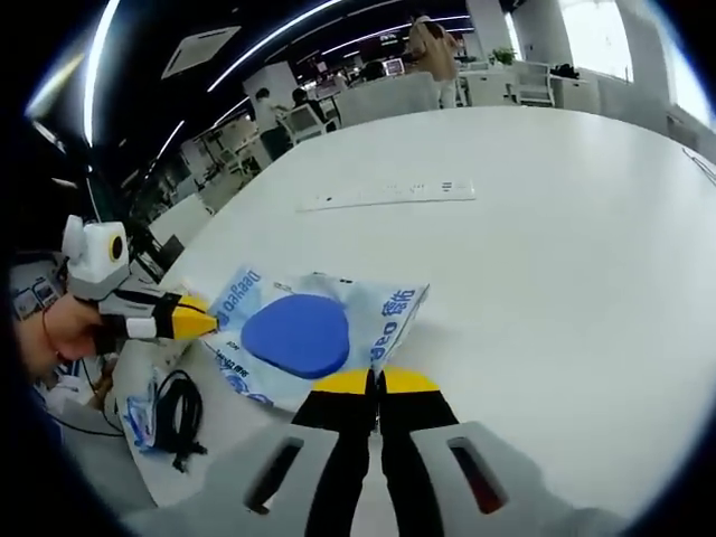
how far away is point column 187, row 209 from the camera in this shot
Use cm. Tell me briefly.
Depth: 155.6cm.

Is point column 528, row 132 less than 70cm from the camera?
Yep.

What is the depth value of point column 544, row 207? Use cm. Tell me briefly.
Roughly 22.3cm from the viewpoint.

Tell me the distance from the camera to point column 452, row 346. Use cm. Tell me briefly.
16.1cm, roughly.

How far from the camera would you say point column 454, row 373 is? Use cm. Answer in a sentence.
Point column 454, row 373 sits about 14.6cm away.

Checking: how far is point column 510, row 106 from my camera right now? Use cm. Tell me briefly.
Close to 56.5cm.

